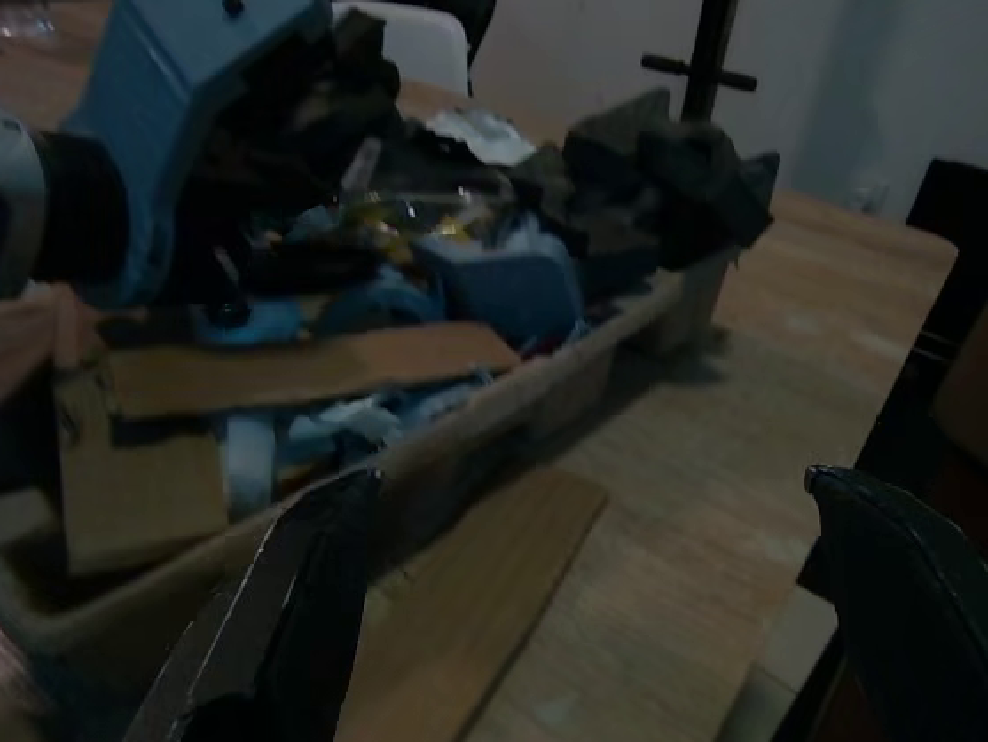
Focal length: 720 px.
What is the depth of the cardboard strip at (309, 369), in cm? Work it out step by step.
Real span ≈ 12.0 cm
Edges: (110, 386), (513, 353)
Span in pixels = √((513 − 110)² + (386 − 353)²) = 404 px
Distance = focal length × real span ÷ span in pixels = 720 × 12.0 ÷ 404 = 21.4 cm
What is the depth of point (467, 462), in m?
0.27
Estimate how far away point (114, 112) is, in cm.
19.6
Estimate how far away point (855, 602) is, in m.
0.09
